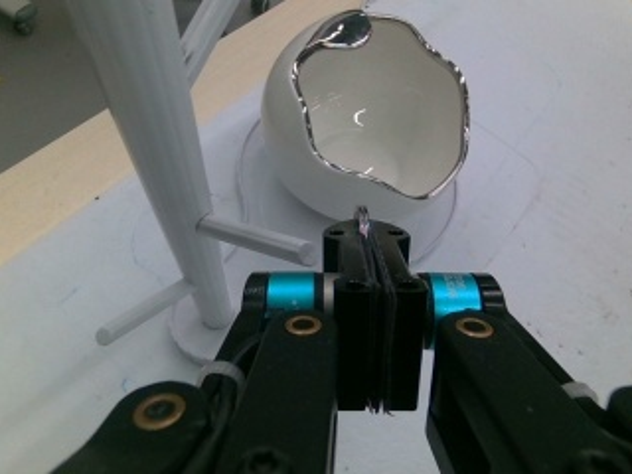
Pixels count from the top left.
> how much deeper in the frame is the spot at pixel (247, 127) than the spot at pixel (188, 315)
9 cm
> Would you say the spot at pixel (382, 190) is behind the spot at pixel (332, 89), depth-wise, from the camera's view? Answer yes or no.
no
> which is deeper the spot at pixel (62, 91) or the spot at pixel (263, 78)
the spot at pixel (62, 91)
